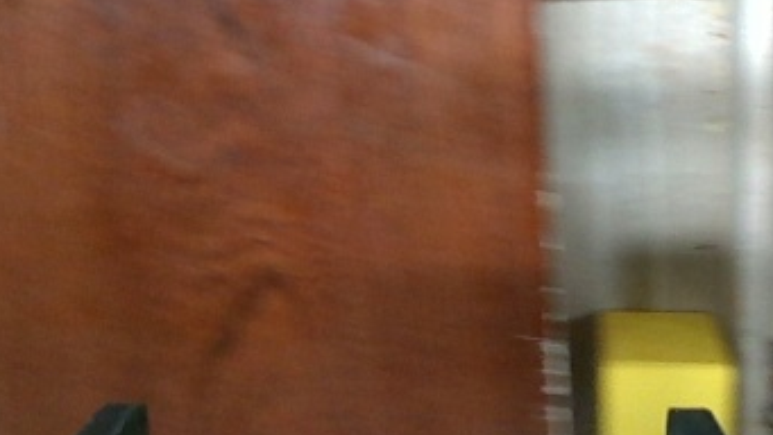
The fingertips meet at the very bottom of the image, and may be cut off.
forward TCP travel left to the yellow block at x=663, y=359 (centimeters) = 17.3
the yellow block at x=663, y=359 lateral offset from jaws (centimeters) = right by 8.7
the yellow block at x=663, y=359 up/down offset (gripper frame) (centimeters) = down by 5.6
